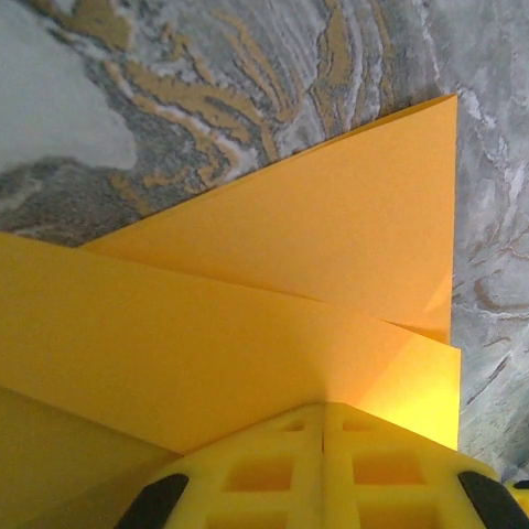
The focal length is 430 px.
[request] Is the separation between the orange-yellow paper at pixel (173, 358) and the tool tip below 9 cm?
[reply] yes
